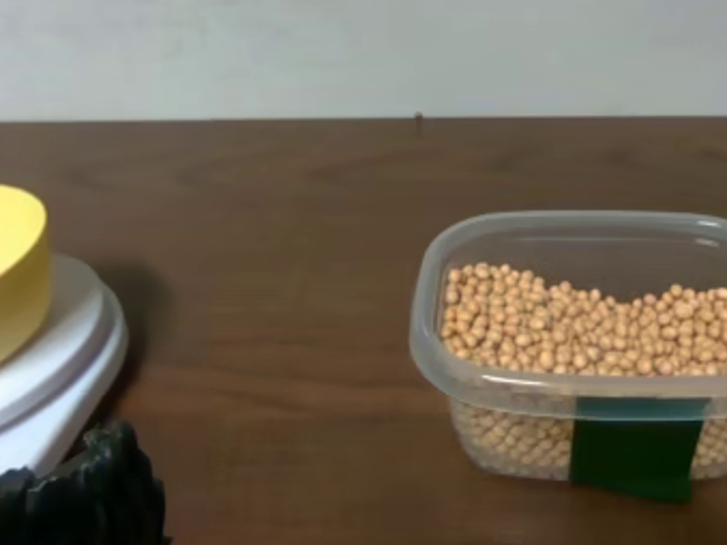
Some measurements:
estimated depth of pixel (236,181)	0.542 metres.
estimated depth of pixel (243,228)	0.487 metres.
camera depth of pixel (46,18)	0.615 metres.
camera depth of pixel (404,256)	0.438 metres.
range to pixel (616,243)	0.316 metres.
